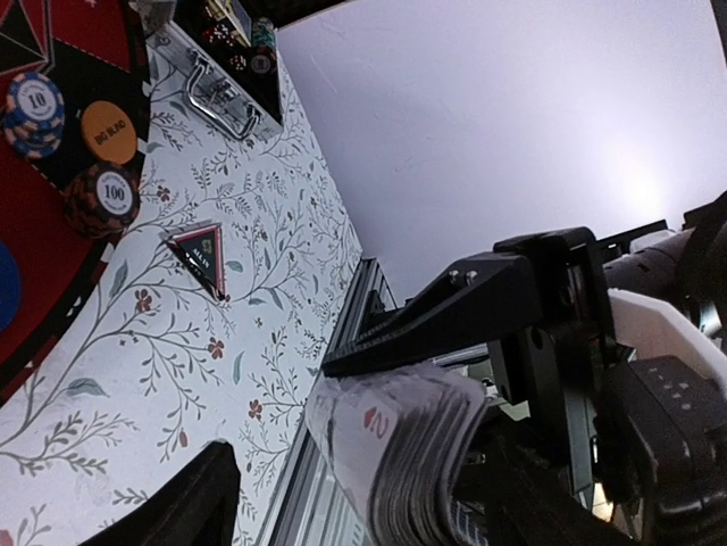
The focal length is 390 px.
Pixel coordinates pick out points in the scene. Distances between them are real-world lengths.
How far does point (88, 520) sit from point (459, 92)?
0.74m

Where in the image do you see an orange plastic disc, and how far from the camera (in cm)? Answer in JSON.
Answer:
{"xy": [108, 131], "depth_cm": 20.9}

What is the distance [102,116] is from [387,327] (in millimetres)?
227

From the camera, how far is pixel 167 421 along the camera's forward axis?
0.675ft

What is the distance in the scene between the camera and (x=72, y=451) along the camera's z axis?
0.14 meters

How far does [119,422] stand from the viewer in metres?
0.17

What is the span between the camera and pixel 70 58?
18.4 cm

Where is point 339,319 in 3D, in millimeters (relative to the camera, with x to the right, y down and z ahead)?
(-29, 70, 527)

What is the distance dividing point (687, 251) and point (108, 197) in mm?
291

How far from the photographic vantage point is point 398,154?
704 mm

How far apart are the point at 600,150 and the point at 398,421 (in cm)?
76.8

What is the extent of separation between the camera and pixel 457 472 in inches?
2.91

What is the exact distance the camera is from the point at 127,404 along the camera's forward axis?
18.2 centimetres

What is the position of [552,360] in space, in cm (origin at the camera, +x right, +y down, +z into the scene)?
(6.4, 3.0, 11.5)

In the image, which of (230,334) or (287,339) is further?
(287,339)

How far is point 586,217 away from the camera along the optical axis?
693 millimetres

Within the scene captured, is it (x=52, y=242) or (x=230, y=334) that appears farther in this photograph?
(x=230, y=334)

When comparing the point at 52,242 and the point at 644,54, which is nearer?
the point at 52,242
